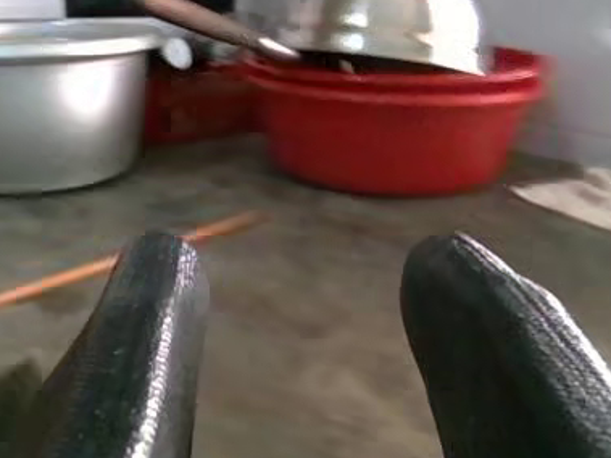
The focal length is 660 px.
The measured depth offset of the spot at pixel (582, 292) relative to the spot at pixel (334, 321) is 55 mm.
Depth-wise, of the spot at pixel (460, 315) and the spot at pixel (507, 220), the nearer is the spot at pixel (460, 315).
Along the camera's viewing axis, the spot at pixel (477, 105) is 514 mm out.
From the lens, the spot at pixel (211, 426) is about 265 mm away.
